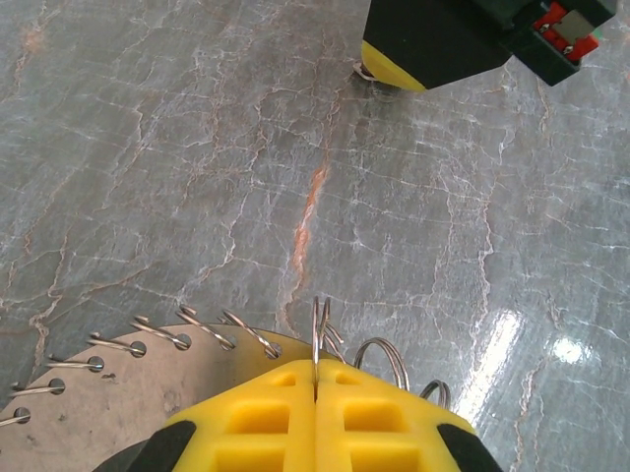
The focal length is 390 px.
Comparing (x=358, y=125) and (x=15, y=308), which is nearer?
(x=15, y=308)

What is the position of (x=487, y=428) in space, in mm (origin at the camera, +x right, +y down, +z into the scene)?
(69, 74, 149)

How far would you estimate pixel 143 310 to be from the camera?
15.4cm

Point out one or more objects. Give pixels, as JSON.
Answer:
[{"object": "keyring", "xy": [316, 329]}]

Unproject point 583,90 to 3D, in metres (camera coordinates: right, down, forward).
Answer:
(0.161, -0.086, 0.226)

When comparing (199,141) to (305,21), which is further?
(305,21)

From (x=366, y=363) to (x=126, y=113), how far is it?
0.16 metres

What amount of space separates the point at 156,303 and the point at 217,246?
0.110 ft

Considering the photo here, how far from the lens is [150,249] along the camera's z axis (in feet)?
0.54

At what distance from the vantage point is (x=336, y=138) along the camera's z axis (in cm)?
19.6

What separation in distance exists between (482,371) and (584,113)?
16.5cm

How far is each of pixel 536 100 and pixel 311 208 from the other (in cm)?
15.0

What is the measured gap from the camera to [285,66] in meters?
0.21

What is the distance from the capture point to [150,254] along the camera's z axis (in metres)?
0.16

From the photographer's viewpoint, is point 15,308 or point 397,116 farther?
point 397,116

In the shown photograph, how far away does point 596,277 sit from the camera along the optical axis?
17.9cm

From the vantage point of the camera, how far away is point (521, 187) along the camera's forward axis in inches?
7.67

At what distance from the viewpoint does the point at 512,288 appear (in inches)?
6.79
